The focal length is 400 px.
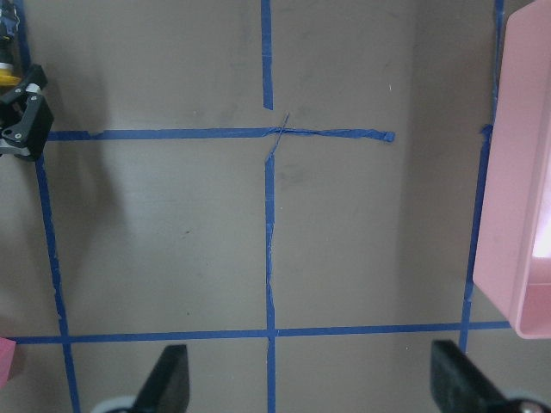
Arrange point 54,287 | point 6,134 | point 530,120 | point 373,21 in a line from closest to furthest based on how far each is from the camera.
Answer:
point 6,134 < point 530,120 < point 373,21 < point 54,287

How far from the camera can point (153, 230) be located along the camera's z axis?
1.452 ft

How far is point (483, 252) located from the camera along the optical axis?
0.442 meters

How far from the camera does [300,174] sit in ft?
1.423

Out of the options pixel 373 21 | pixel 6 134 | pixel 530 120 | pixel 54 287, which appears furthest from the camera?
pixel 54 287

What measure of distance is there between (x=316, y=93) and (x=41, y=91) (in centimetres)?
28.0

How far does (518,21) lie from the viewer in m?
0.381

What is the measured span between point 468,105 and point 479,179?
0.270ft

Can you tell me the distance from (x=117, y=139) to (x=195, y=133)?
0.082 metres

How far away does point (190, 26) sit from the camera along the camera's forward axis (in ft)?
1.297

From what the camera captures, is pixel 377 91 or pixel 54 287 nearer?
pixel 377 91

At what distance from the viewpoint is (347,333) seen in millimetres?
481

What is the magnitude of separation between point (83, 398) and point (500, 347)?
519 millimetres

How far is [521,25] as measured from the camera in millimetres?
378

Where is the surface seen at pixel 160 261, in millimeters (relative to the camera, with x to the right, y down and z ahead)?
(-131, 61, 451)

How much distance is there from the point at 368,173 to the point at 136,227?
0.262m

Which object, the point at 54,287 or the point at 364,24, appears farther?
the point at 54,287

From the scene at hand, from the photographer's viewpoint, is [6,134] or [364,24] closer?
[6,134]

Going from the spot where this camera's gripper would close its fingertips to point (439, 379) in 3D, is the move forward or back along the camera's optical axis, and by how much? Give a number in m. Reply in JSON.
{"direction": "back", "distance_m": 0.022}

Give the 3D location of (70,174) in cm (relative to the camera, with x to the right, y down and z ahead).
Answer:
(-22.0, -3.6, 42.5)

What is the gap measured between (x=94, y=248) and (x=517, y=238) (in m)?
0.437

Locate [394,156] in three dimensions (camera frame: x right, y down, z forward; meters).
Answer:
(0.128, -0.056, 0.433)

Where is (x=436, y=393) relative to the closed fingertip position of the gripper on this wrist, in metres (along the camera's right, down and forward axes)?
(0.044, 0.008, -0.019)

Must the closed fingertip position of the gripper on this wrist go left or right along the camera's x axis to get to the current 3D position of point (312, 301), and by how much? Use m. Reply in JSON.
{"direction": "right", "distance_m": 0.030}

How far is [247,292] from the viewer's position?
0.463m

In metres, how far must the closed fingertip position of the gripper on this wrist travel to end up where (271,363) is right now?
0.352

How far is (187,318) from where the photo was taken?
46.8cm
